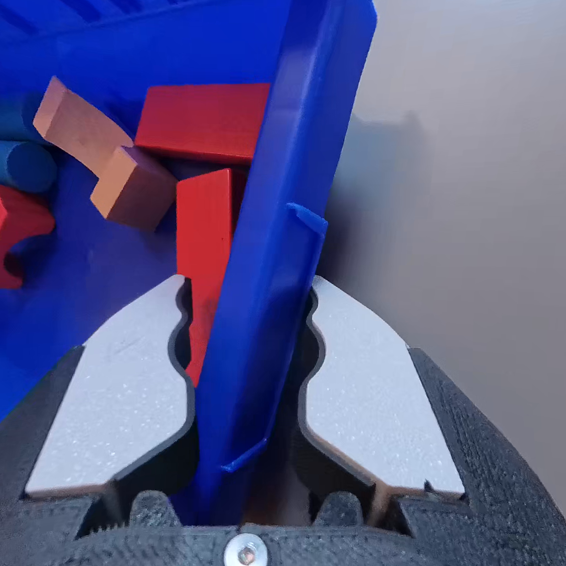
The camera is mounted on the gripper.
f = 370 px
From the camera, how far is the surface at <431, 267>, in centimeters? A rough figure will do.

13 cm

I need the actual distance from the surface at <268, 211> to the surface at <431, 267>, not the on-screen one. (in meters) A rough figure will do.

0.06 m

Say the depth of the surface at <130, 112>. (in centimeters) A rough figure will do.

20 cm

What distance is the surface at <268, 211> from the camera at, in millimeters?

101 mm

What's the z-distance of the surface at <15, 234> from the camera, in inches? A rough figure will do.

9 in

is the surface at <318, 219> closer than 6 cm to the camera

no

